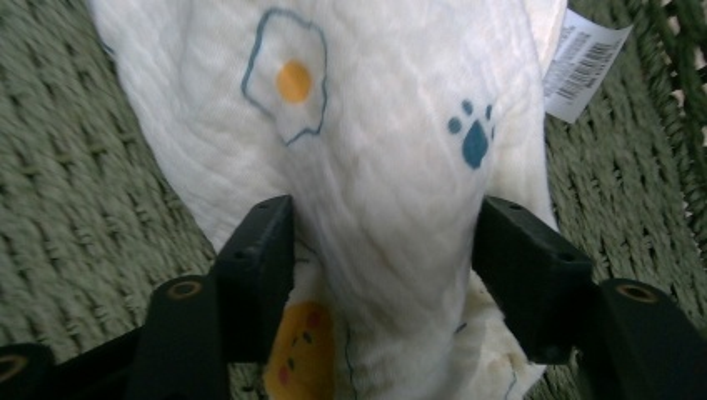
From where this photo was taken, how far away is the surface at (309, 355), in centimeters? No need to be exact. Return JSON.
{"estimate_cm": 9}
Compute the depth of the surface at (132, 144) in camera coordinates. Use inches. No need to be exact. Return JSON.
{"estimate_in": 5}
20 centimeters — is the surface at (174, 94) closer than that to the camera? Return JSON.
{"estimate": true}
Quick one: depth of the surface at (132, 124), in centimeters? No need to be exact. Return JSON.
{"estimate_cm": 12}
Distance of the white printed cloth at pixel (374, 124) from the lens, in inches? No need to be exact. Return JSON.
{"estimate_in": 3}
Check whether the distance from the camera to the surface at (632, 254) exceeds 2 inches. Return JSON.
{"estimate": true}
